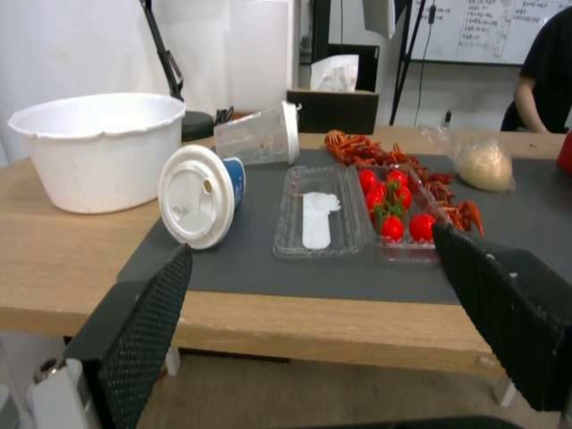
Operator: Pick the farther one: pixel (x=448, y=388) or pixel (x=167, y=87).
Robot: pixel (x=448, y=388)
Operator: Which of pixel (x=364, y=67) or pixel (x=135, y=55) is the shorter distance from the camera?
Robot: pixel (x=135, y=55)
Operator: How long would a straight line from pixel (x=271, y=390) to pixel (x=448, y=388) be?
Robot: 69.8 cm
